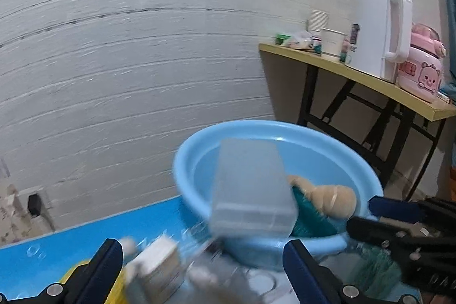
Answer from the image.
Question: Hey, how wide's the frosted plastic box?
Answer: I'd say 6.0 cm.

